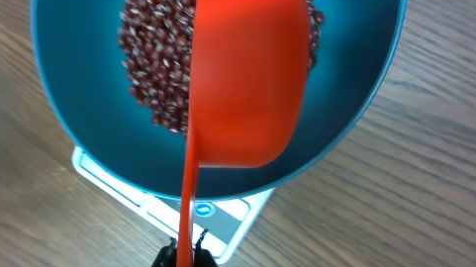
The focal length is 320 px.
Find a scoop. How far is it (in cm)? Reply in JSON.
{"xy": [249, 44], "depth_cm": 8.8}
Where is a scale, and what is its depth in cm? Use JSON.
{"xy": [226, 217], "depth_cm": 23.2}
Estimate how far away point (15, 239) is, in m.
0.330
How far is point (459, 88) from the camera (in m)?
0.194
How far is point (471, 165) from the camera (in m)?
0.197
